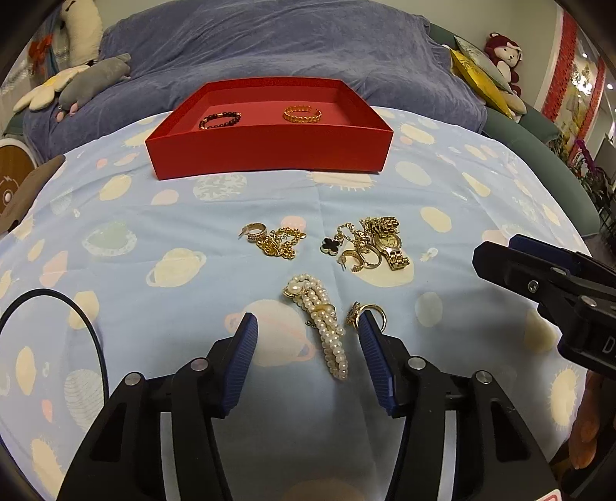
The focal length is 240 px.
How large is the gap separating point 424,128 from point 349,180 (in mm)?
284

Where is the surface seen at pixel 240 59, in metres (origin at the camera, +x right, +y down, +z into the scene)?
(-0.279, -0.809, 0.683)

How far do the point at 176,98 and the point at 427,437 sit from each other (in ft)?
3.073

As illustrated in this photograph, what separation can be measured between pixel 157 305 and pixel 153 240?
0.192 ft

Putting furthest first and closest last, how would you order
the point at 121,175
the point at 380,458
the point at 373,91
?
1. the point at 373,91
2. the point at 121,175
3. the point at 380,458

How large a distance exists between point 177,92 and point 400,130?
73.8cm

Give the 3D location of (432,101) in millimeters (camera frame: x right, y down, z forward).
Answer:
(515, -661, 742)

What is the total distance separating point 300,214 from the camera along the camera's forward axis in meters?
0.185

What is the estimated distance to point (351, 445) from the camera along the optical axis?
93 millimetres

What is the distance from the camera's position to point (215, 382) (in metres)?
0.070

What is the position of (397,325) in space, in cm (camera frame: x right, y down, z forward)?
(5.5, 4.1, 13.7)

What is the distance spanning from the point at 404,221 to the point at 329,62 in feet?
2.947

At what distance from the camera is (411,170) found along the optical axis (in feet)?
0.823

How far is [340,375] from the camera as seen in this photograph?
11.4 centimetres

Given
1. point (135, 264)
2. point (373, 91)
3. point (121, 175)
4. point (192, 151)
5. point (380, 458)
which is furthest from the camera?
point (373, 91)

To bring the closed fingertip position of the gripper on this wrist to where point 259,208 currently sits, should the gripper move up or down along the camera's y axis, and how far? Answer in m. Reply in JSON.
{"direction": "up", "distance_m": 0.075}

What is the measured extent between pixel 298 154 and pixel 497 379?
0.822ft

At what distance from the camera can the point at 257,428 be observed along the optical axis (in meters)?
0.095

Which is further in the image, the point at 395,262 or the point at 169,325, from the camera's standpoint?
the point at 395,262

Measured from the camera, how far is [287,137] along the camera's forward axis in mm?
191

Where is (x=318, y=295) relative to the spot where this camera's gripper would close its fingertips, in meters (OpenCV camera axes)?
(0.006, -0.014, 0.010)

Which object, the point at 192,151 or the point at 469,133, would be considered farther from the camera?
the point at 469,133

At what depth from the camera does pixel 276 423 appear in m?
0.098

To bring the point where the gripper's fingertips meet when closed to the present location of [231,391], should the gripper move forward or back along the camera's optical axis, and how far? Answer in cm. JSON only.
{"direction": "back", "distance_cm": 5.8}

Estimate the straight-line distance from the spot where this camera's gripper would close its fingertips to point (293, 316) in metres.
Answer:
0.010

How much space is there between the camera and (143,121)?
0.964ft

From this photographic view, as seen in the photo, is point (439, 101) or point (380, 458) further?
point (439, 101)
